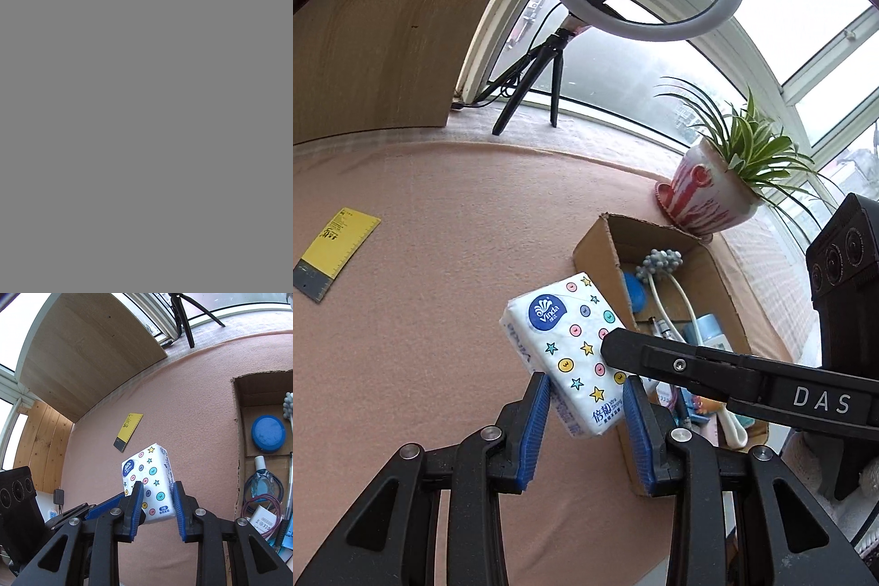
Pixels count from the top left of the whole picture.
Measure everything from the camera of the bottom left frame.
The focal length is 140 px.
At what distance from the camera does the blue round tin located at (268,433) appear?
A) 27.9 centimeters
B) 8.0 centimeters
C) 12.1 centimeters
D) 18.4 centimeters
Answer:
C
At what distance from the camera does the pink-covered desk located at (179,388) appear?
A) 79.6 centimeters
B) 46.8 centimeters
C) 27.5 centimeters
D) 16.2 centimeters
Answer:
C
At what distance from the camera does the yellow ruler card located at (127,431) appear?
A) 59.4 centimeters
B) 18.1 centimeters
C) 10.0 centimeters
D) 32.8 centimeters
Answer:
D
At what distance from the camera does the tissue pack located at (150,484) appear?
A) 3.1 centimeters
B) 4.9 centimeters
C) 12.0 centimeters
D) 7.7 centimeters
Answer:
C
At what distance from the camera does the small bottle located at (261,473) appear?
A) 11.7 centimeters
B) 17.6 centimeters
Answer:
A
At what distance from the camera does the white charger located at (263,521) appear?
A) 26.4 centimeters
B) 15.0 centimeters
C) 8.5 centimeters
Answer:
C
